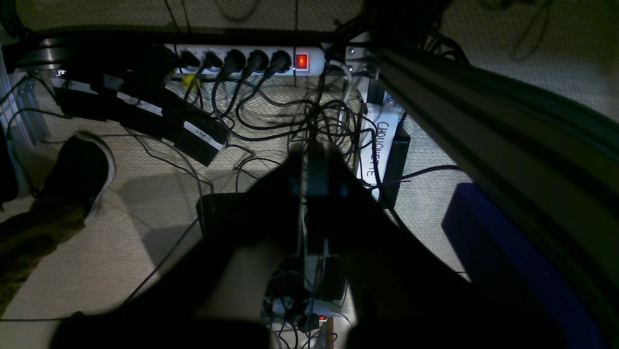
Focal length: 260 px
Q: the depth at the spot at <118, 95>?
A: 59.1 cm
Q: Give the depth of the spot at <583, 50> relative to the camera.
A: 60.0 cm
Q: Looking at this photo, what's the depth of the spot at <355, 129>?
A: 62.5 cm
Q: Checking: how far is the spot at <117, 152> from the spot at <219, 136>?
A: 31.1 cm
